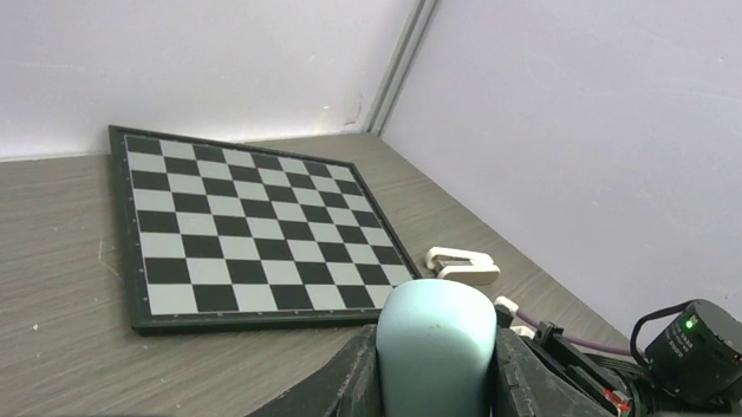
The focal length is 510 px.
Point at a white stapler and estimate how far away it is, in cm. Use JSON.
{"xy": [462, 266], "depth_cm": 68.0}
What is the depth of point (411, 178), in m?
0.878
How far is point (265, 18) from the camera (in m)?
0.649
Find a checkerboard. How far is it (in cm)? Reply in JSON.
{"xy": [264, 248], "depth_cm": 53.8}
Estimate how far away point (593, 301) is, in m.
0.828
